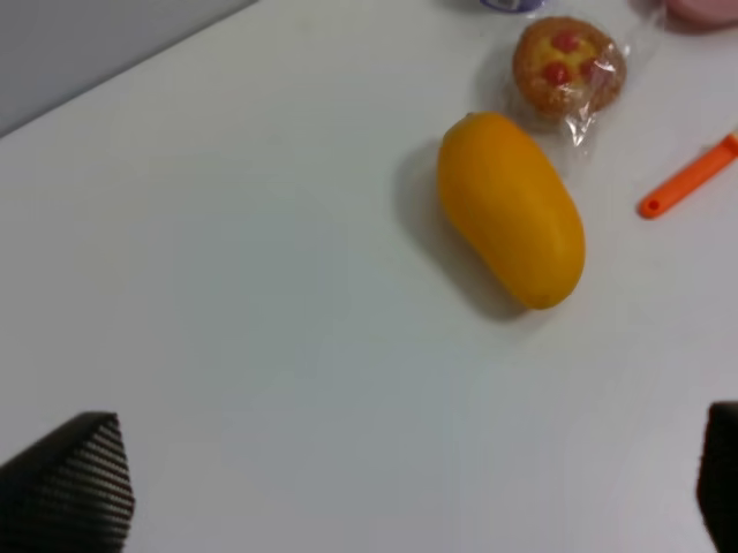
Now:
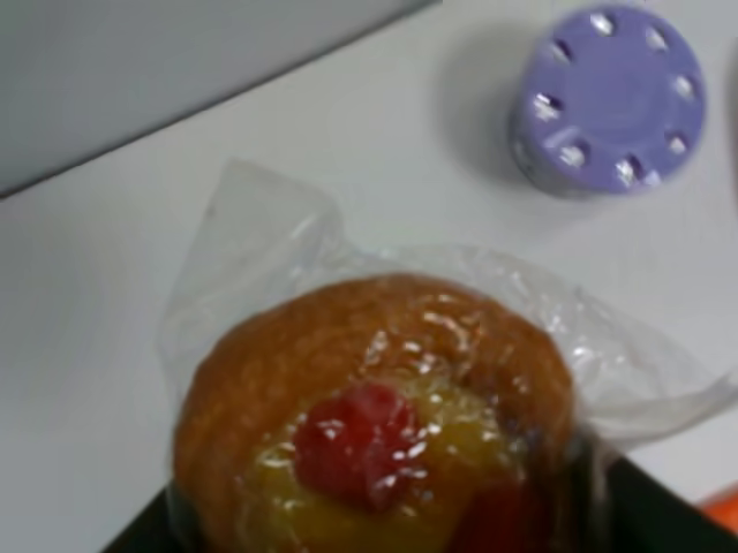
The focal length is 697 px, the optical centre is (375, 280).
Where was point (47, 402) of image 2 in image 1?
[271, 138]
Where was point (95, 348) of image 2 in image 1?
[293, 105]
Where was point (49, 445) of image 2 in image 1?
[278, 162]
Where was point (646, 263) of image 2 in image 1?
[615, 16]
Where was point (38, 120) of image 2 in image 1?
out of view
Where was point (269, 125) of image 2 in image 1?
out of view
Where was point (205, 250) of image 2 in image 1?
[345, 47]
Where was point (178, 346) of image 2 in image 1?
[344, 97]
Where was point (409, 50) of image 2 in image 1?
out of view
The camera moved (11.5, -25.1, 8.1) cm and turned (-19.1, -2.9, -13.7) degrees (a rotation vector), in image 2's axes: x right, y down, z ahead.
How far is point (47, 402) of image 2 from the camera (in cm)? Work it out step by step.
Match in image 1: (271, 138)
Lens distortion: small
Without the rotation = (271, 138) rotated by (19.1, 2.9, 13.7) degrees = (367, -149)
Parallax in y = -149 - 402 = -551 px
Pixels from centre = -149 - 280 = -429 px
Depth = (focal length * move down - pixels from centre * move ahead) / parallax = (697 * (-25.1) - (-429) * 8.1) / (-551) = (-17494.7 - (-3474.9)) / (-551) = -14019.8 / (-551) = 25.4 cm
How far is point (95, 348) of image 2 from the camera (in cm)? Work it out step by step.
Match in image 1: (293, 105)
Lens distortion: small
Without the rotation = (293, 105) rotated by (19.1, 2.9, 13.7) degrees = (400, -186)
Parallax in y = -186 - 348 = -534 px
Pixels from centre = -186 - 280 = -466 px
Depth = (focal length * move down - pixels from centre * move ahead) / parallax = (697 * (-25.1) - (-466) * 8.1) / (-534) = (-17494.7 - (-3774.6)) / (-534) = -13720.1 / (-534) = 25.7 cm
